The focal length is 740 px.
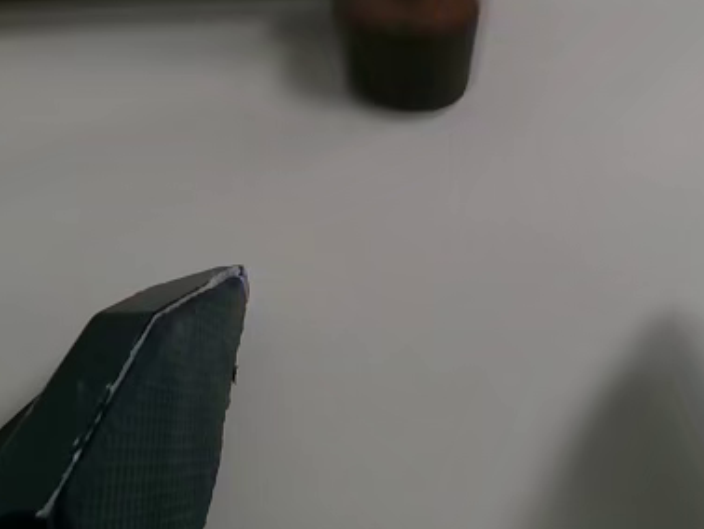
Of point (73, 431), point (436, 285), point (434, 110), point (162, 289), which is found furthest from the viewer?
point (434, 110)

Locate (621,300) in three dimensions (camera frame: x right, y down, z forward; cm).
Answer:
(4.1, 0.6, 10.9)

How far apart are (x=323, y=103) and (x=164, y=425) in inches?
2.87

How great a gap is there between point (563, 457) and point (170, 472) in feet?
0.16

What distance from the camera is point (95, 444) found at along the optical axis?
0.07 m

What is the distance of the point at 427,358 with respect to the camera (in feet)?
0.34

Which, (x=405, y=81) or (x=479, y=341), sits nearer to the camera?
(x=479, y=341)

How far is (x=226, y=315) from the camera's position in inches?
3.72

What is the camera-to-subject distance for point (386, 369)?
103 mm

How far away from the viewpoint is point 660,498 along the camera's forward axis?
92mm

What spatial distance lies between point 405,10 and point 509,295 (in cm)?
5.0

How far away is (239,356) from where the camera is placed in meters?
0.10

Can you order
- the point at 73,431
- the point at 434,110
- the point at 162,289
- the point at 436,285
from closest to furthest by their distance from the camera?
the point at 73,431, the point at 162,289, the point at 436,285, the point at 434,110

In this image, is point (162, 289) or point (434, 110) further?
point (434, 110)

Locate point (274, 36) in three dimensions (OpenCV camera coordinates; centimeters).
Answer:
(-1.5, -4.4, 14.3)

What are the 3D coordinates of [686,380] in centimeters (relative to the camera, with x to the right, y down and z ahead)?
(4.8, 1.7, 10.2)

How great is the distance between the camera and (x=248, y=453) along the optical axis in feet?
0.31

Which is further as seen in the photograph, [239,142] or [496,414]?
[239,142]

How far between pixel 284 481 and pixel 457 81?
0.243 feet

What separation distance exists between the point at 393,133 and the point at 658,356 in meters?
0.06

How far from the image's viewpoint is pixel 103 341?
7.5 centimetres

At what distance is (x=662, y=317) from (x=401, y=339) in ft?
0.13

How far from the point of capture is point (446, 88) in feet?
0.42
